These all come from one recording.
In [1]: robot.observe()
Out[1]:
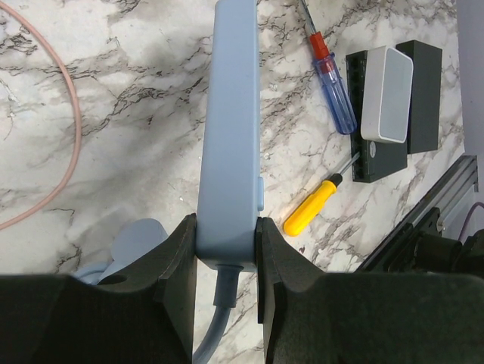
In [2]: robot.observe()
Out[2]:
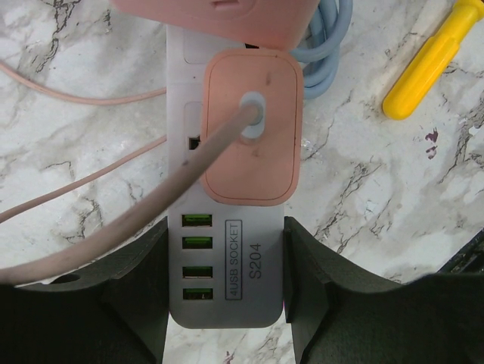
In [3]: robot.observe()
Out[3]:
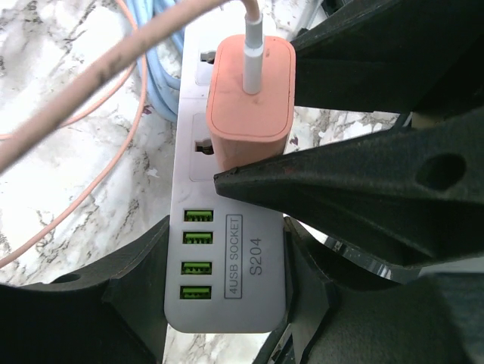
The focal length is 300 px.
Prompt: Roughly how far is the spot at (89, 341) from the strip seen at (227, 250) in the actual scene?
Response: 6.5 cm

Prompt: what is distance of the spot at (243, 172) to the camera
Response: 10.6 cm

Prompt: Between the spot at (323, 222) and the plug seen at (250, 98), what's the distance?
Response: 5.3 cm

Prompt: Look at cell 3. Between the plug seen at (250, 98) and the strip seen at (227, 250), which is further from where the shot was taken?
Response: the strip

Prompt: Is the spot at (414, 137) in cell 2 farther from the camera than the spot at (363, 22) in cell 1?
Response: no

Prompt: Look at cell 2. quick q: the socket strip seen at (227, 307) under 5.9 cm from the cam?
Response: no

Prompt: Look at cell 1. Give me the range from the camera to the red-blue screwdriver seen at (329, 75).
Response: 32.0 cm

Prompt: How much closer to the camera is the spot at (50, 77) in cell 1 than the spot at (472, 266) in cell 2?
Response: 6.1 cm

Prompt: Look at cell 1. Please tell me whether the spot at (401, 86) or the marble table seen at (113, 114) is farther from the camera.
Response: the spot at (401, 86)

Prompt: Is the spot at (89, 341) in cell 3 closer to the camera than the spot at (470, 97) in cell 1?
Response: yes

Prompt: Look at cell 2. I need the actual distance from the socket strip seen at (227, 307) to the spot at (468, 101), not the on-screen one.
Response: 21.7 cm

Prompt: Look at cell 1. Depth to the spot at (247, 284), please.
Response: 30.0 cm

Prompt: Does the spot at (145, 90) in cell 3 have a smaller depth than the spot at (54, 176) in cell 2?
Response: no

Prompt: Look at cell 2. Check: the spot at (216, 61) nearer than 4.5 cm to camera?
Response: no

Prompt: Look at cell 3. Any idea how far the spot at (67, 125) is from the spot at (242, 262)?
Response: 15.6 cm

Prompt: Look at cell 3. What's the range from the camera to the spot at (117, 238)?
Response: 21.3 cm

